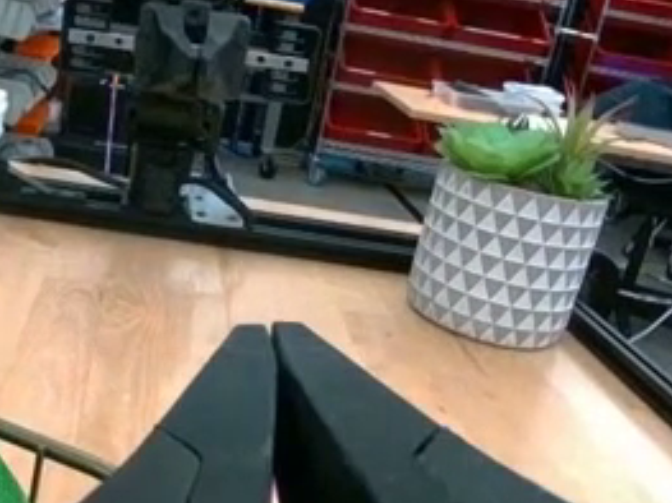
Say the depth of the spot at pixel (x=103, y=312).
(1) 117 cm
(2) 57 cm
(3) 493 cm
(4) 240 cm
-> (2) 57 cm
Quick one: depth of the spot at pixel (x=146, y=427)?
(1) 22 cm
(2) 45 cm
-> (2) 45 cm
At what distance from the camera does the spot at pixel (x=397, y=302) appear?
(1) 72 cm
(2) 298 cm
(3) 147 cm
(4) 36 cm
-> (1) 72 cm
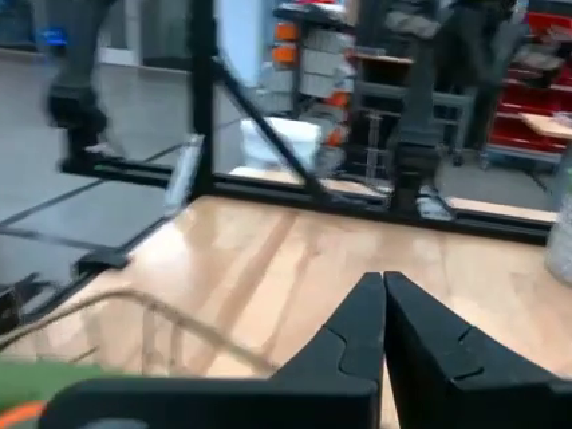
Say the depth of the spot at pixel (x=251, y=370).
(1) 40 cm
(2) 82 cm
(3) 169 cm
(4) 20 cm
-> (1) 40 cm
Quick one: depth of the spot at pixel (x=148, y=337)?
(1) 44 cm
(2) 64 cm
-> (1) 44 cm
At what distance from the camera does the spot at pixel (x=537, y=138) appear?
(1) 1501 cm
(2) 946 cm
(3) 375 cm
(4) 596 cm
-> (3) 375 cm
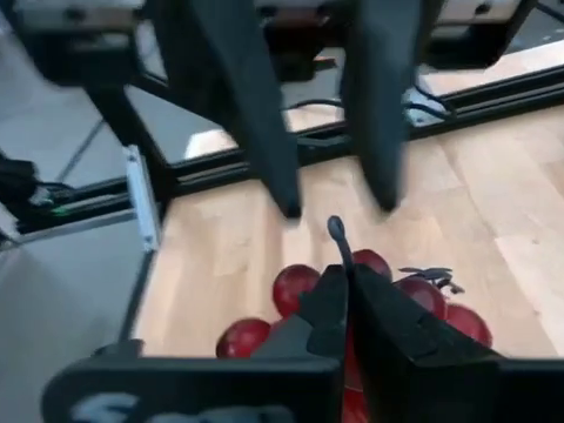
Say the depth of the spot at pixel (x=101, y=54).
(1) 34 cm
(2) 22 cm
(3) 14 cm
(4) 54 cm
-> (3) 14 cm
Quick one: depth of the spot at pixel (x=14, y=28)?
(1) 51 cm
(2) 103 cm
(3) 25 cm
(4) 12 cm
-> (4) 12 cm
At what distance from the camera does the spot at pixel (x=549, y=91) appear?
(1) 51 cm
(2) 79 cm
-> (1) 51 cm
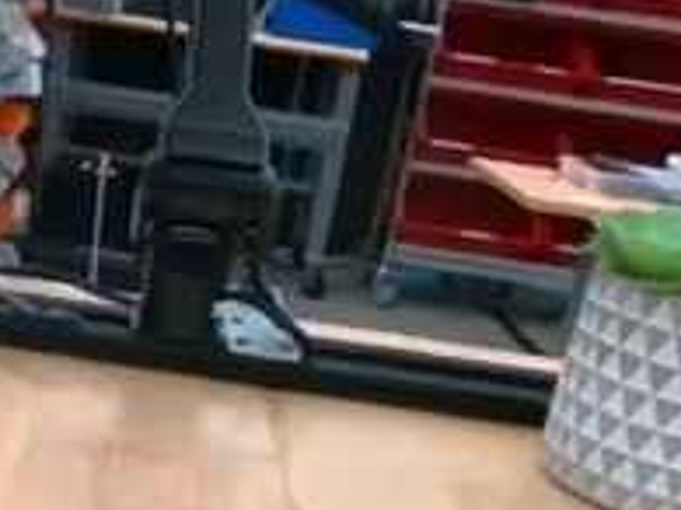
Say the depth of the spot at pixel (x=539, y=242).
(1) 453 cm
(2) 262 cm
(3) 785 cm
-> (1) 453 cm
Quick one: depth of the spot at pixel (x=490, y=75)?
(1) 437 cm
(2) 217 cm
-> (1) 437 cm
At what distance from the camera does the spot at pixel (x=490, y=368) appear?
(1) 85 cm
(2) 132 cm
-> (1) 85 cm
